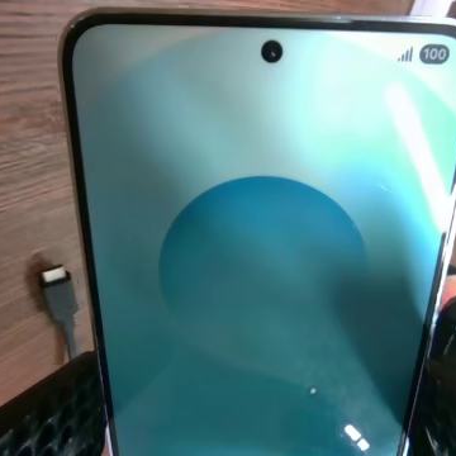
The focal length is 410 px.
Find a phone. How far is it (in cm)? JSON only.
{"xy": [272, 128], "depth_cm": 6.6}
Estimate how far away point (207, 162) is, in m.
0.068
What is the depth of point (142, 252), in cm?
7.3
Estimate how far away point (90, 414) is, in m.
0.085
